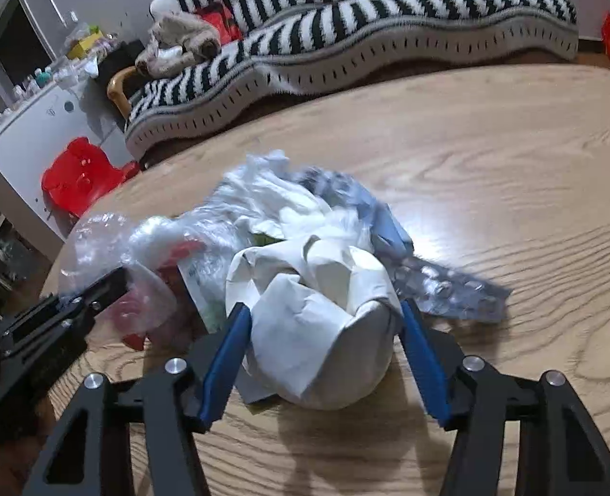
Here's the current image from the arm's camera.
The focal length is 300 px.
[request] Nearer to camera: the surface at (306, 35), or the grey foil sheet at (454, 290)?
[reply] grey foil sheet at (454, 290)
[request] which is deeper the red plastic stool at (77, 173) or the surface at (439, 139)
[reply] red plastic stool at (77, 173)
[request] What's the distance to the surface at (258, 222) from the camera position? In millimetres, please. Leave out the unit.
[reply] 151
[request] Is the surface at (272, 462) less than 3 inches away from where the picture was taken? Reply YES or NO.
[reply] NO
